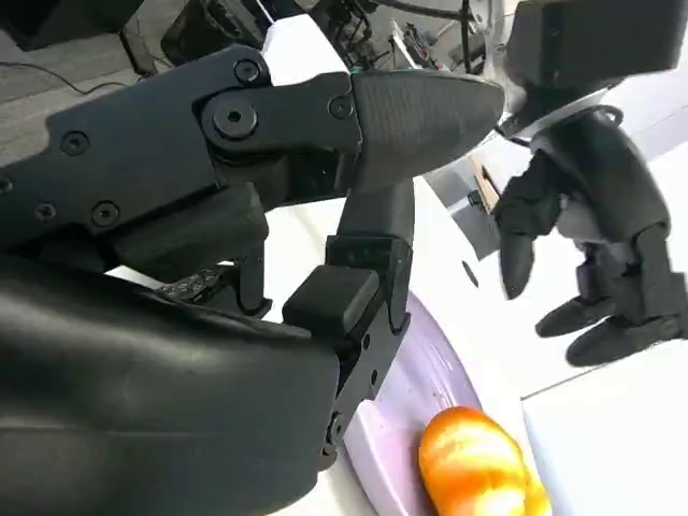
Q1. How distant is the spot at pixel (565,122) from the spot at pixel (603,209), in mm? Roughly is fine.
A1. 51 mm.

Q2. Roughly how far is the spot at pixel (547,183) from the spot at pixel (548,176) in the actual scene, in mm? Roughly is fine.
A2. 4 mm.

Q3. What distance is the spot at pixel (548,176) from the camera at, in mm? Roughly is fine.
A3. 236 mm.

